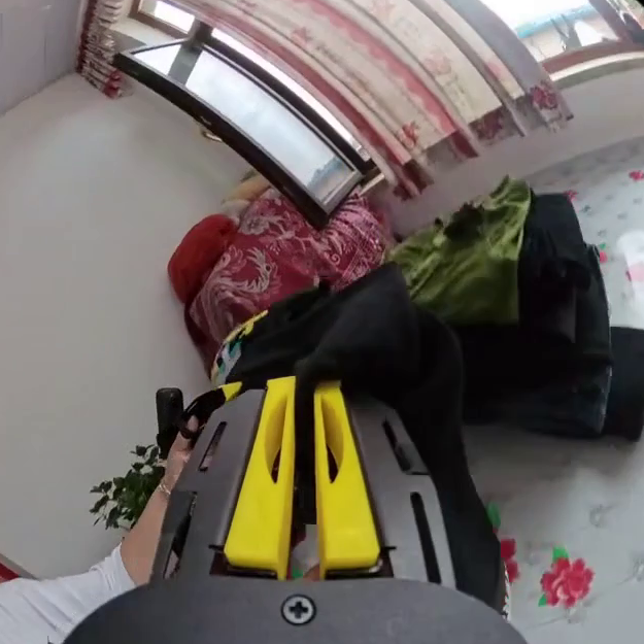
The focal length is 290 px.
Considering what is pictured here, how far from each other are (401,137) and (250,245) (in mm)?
977

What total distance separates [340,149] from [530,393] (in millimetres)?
1871

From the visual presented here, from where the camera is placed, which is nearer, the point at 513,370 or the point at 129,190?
the point at 513,370

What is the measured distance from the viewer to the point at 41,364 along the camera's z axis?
2.994ft

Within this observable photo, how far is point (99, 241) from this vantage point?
4.080ft

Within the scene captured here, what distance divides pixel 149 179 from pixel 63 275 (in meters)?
0.80

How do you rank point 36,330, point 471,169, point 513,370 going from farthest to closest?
point 471,169 → point 36,330 → point 513,370

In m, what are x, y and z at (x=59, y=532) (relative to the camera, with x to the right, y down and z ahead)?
(-1.172, 0.877, 0.698)

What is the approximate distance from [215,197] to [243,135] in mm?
590

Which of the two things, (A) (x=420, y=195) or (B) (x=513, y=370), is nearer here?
(B) (x=513, y=370)

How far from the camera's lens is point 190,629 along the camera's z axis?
0.03 metres

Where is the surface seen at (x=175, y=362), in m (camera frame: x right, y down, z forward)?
(-0.775, 0.192, 1.400)

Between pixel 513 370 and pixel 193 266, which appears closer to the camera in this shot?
pixel 513 370

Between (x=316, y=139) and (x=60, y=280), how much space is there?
170.7cm

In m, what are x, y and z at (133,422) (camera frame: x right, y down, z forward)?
(-0.911, 0.456, 1.144)

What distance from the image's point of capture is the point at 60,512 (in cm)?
74.3

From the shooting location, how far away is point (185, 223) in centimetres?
160.5

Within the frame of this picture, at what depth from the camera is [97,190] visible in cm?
127.9

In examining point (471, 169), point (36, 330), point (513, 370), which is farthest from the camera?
point (471, 169)

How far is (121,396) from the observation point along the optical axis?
1143 millimetres

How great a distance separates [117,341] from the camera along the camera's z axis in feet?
3.95

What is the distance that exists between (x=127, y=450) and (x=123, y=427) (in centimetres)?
11.8

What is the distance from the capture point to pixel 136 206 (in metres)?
1.42
